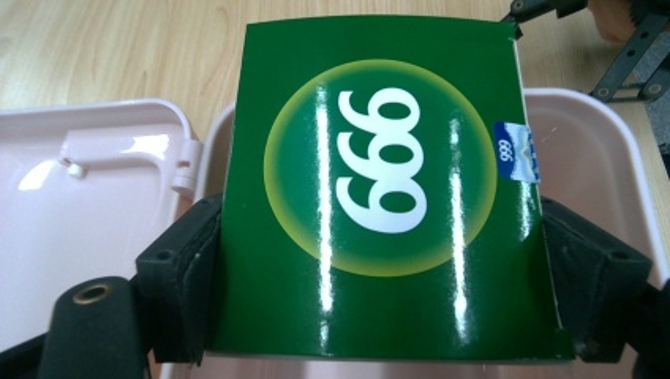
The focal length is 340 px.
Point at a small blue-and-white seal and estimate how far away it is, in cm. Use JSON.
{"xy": [515, 153], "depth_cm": 7.3}
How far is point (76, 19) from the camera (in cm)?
33.5
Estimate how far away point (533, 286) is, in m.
0.065
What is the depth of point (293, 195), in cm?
7.2
